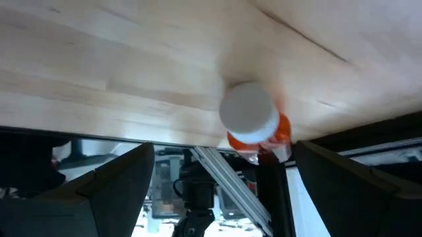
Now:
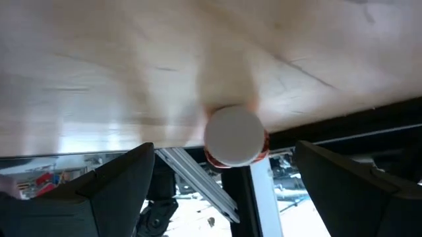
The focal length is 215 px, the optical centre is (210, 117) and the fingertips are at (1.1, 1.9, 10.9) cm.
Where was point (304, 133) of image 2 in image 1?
[345, 139]
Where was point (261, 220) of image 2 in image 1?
[296, 235]
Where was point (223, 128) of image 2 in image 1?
[238, 102]
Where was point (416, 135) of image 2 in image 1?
out of view
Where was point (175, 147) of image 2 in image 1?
[209, 146]
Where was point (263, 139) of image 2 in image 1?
[276, 121]
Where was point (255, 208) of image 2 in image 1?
[291, 221]
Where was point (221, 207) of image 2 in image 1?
[254, 216]
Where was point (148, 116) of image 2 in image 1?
[179, 91]
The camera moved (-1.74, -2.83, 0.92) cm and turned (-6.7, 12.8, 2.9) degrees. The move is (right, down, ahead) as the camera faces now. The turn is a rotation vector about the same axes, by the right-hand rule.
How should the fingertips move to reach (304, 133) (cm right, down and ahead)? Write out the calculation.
In image 1: (345, 139)
Lens distortion: small
With the camera's turn undone = (345, 139) rotated by (6.7, -12.8, -2.9) degrees = (285, 108)
Shift in y = 108 − 133 = -25 px
Pixels from centre = 108 − 117 = -9 px
Depth = (focal length × move down − pixels from centre × move ahead) / shift = (215 × (-2.83) − (-9) × 0.92) / (-25) = (-608.45 − (-8.28)) / (-25) = -600.17 / (-25) = 24.0 cm
Right of the camera ≈ 10.7 cm
Down from the camera ≈ 1.9 cm
Offset = (right, down, depth) − fingertips = (10.7, 1.9, 24.0) − (1.1, 1.9, 10.9) = (9.6, 0.0, 13.1) cm
Between the fingers? no
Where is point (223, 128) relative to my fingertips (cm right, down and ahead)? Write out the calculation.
In image 1: (238, 102)
Lens distortion: small
With the camera's turn undone = (238, 102) rotated by (6.7, -12.8, -2.9) degrees = (188, 76)
Shift in y = 76 − 128 = -52 px
Pixels from centre = 76 − 117 = -41 px
Depth = (focal length × move down − pixels from centre × move ahead) / shift = (215 × (-2.83) − (-41) × 0.92) / (-52) = (-608.45 − (-37.72)) / (-52) = -570.73 / (-52) = 11.0 cm
Right of the camera = (x − centre x) × depth / focal length = (223 − 210) × 11.0 / 215 = 0.7 cm
Down from the camera = (y − centre y) × depth / focal length = (128 − 117) × 11.0 / 215 = 0.6 cm
Offset = (right, down, depth) − fingertips = (0.7, 0.6, 11.0) − (1.1, 1.9, 10.9) = (-0.4, -1.3, 0.1) cm
Between the fingers? maybe
